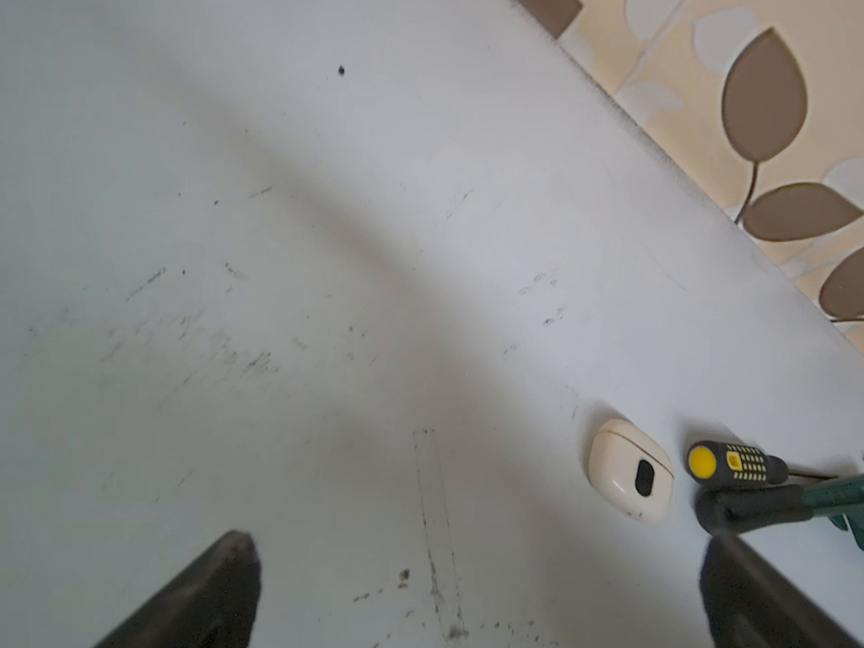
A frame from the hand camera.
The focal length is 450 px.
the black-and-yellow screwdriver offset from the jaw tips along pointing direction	14.7 centimetres.
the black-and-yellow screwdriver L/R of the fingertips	Right.
